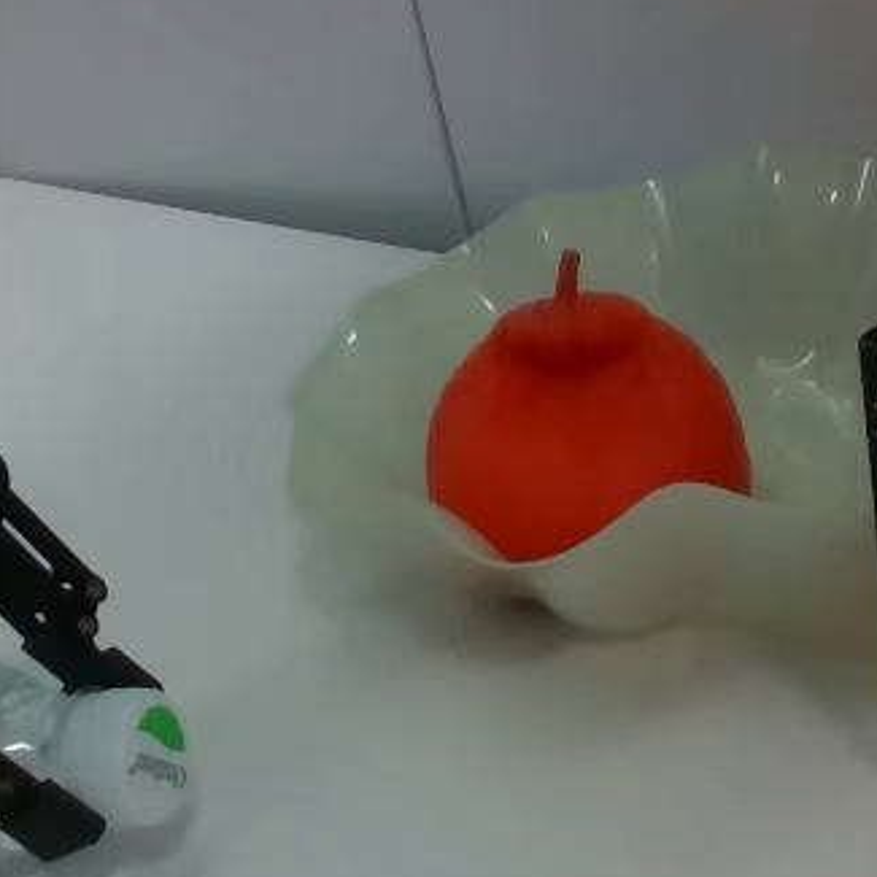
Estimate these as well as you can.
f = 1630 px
Query: Is the breadth of the cap at pixel column 122, row 762 smaller than 6cm? True or false?
Result: true
Query: Which one is less deep in the scene, the fruit plate or the cap at pixel column 122, row 762?
Result: The cap is closer to the camera.
